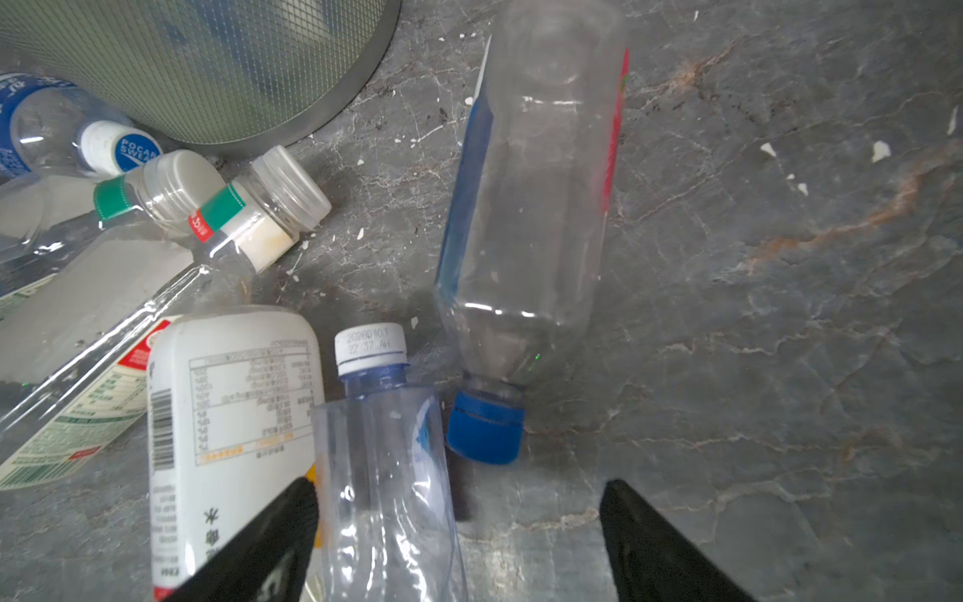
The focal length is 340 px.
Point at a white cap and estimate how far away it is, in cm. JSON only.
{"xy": [369, 345], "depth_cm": 14.6}
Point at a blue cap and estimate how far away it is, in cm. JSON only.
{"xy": [486, 423], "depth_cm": 12.9}
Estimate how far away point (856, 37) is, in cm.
17.5
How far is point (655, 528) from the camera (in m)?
0.071
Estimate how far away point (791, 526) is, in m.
0.143
